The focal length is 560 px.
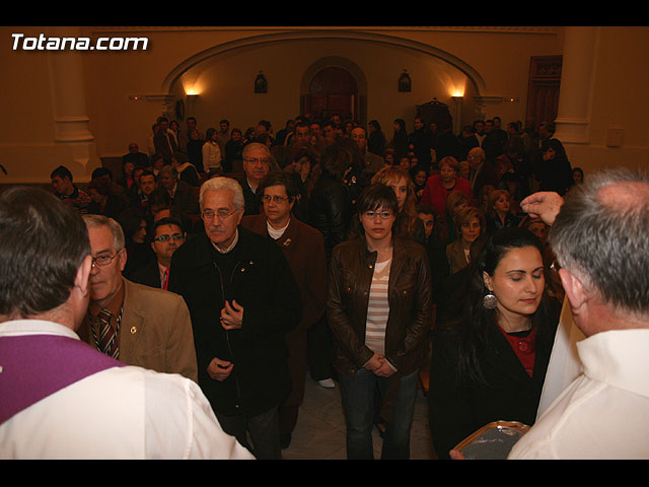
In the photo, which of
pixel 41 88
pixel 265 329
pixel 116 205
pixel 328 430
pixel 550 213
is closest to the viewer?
pixel 550 213

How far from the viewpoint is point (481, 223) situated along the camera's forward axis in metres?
3.89

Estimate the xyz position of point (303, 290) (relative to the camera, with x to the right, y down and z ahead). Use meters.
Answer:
(-0.13, 0.29, 3.46)

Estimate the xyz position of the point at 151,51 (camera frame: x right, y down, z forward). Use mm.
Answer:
(-3944, -4383, 12664)

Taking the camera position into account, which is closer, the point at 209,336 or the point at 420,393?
the point at 209,336

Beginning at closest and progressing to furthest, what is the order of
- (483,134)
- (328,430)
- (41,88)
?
(328,430), (41,88), (483,134)

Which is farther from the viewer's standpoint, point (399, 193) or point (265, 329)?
point (399, 193)

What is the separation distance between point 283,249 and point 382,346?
2.96 ft

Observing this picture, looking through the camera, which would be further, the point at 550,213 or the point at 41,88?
the point at 41,88

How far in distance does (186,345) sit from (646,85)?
10.1 meters

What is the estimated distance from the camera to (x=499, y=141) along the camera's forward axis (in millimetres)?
10906

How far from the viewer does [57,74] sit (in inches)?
368

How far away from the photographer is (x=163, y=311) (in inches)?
84.7

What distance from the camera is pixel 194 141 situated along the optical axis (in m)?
11.4

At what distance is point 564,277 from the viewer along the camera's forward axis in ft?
3.84

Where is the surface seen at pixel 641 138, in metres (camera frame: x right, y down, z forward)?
(5.58, -1.85, 9.78)

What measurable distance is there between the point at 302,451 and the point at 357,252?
4.45 feet

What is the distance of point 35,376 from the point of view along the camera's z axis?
1.00 meters

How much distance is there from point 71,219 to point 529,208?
1.49 meters

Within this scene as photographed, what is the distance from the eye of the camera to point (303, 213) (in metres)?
4.64

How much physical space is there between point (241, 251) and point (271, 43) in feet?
42.2

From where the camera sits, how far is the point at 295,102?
16125 millimetres

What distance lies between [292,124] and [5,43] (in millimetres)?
5015
